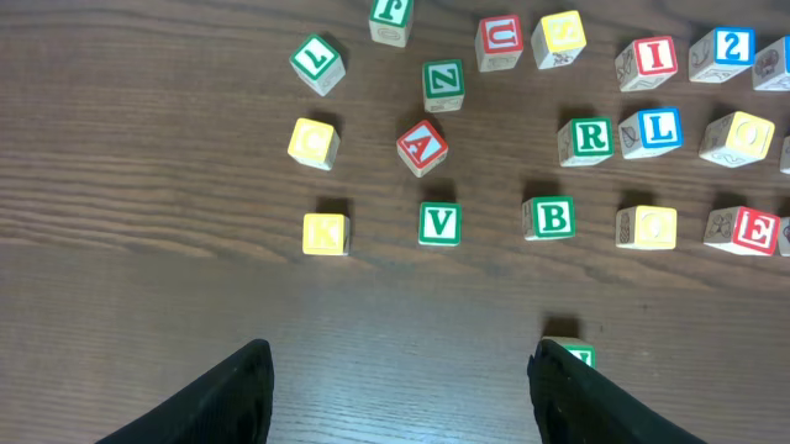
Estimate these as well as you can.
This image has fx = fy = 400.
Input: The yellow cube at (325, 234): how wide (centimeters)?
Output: 3 centimeters
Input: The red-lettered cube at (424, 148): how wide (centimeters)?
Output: 3 centimeters
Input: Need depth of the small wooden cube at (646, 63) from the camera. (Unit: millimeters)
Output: 303 millimeters
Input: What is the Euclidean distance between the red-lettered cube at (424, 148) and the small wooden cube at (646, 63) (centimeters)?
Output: 18 centimeters
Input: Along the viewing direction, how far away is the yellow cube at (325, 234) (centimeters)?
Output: 30 centimeters
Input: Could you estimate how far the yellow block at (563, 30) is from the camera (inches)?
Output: 12 inches
